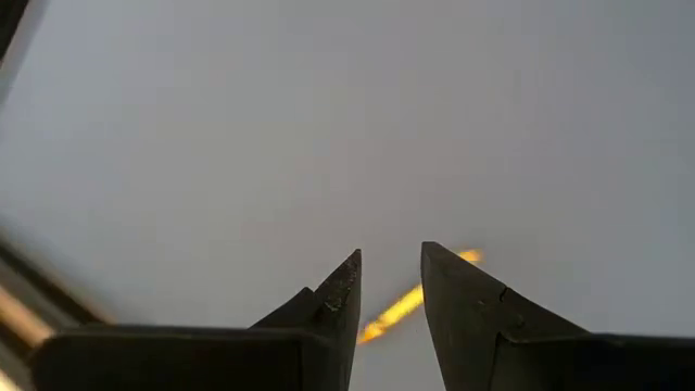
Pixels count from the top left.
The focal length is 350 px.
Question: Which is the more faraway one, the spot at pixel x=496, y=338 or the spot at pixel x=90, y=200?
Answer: The spot at pixel x=90, y=200

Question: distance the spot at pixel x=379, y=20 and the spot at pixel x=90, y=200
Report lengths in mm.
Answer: 267 millimeters

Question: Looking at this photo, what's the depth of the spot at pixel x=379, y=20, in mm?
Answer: 245 millimeters

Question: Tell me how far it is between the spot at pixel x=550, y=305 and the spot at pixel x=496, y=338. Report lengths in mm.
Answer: 179 millimeters

